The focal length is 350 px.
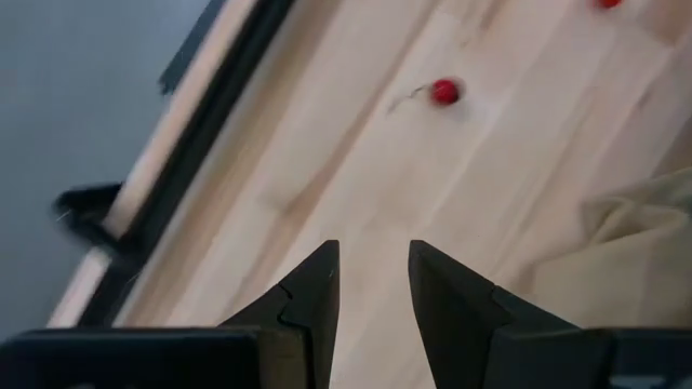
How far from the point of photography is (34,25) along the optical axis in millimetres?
1082

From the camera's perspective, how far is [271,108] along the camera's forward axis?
274mm

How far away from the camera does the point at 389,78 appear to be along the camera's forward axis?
27.4 centimetres

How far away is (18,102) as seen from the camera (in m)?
1.103

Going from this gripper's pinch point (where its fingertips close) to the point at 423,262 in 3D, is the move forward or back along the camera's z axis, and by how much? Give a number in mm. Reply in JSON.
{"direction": "back", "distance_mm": 20}

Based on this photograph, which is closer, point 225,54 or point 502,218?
point 225,54

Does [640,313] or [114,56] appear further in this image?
[114,56]

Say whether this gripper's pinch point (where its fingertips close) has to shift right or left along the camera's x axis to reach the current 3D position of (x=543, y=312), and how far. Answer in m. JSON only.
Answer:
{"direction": "right", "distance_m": 0.026}

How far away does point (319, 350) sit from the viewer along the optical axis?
7.0cm

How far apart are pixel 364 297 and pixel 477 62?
0.209 metres

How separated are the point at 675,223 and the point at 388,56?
25.0 cm

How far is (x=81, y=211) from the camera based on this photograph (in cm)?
24.7

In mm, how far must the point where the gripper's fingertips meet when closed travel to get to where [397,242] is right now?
179

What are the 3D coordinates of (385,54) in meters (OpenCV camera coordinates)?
(0.029, -0.112, 0.272)

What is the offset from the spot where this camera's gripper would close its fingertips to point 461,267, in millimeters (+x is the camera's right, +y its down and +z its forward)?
(18, -2, -23)

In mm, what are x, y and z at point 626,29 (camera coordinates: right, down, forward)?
(221, -133, 275)

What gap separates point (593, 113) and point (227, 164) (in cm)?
29.6

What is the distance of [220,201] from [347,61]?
0.150 metres

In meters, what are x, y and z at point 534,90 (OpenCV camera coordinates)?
(0.149, -0.086, 0.277)

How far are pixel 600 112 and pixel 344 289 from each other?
25.2cm

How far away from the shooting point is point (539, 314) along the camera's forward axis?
0.205 ft

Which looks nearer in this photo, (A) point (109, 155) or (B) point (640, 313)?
(B) point (640, 313)

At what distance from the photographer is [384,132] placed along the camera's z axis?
278 mm

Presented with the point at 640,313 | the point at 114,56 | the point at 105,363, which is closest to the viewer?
the point at 105,363

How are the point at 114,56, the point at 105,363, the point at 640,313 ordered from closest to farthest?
the point at 105,363, the point at 640,313, the point at 114,56

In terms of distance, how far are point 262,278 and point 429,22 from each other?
0.243 metres

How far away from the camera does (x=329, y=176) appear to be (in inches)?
11.01
